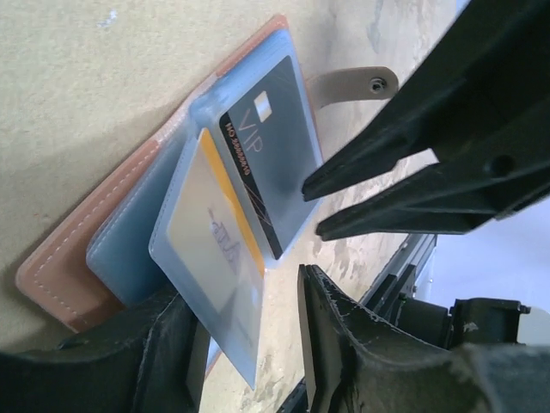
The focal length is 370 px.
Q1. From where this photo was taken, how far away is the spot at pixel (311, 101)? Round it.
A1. About 22 centimeters.

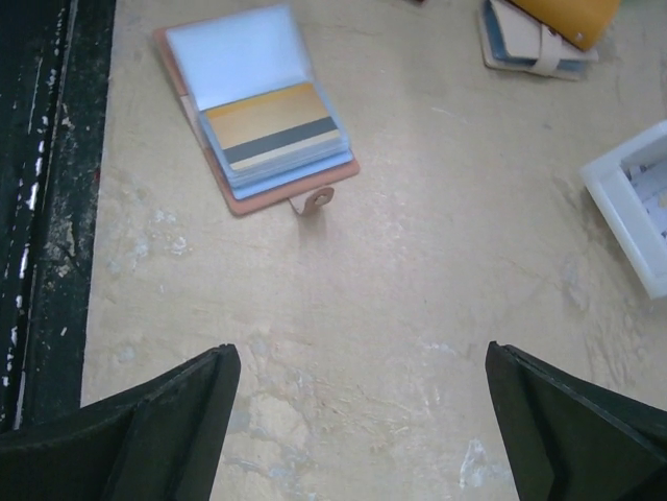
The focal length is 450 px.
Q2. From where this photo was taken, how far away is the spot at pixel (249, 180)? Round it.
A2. About 32 centimeters.

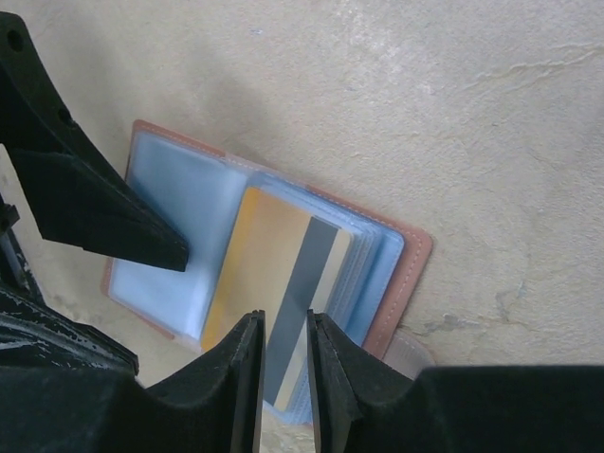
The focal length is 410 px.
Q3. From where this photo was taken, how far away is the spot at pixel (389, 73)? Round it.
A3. About 16 centimeters.

